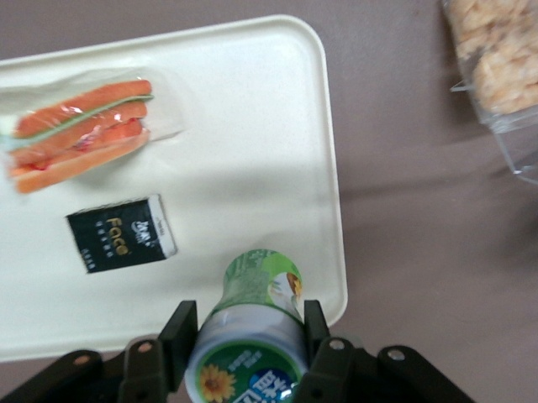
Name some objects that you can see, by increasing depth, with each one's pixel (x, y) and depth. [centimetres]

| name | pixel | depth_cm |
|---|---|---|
| clear packaged snack | [52, 133] | 18.9 |
| clear packaged snack | [496, 41] | 20.8 |
| black small packet | [129, 232] | 26.7 |
| white plastic tray | [252, 165] | 27.7 |

